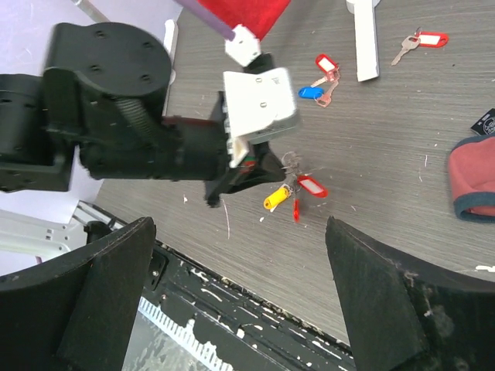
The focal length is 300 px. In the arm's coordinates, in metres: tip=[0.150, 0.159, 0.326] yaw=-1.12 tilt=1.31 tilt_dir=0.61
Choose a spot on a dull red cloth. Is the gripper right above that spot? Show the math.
Dull red cloth: at (472, 160)
Spot straight below the gripper: (368, 280)
Gap right in the picture ≈ 0.144 m
Gap up in the picture ≈ 0.130 m
Picture right, in the arm's axes = (cos(yaw), sin(yaw)) = (cos(-1.12), sin(-1.12)) = (0.436, -0.900)
Picture up, in the arm's axes = (-sin(yaw), cos(yaw)) = (0.900, 0.436)
Move = gap right * picture right + gap up * picture up = 0.144 * (0.436, -0.900) + 0.130 * (0.900, 0.436) = (0.180, -0.073) m
Goal = tip + move = (0.150, 0.159) + (0.180, -0.073) = (0.330, 0.086) m
Distance to move = sqrt(0.180^2 + (-0.073)^2) = 0.194 m
Lined up (within 0.02 m)? 0.194 >= 0.02, so no
